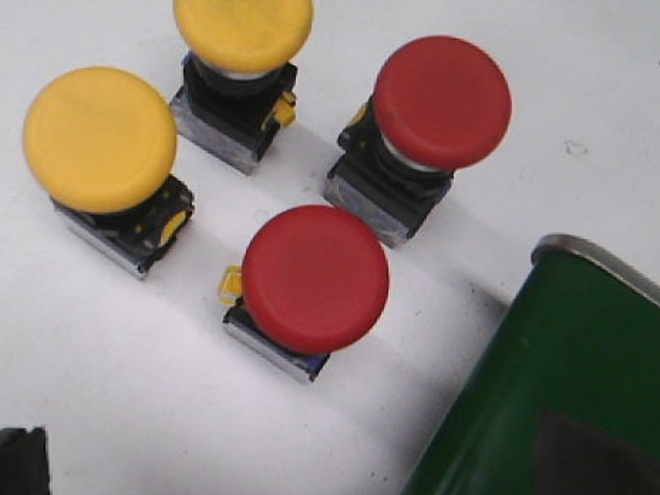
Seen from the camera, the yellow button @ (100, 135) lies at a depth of 7 inches.
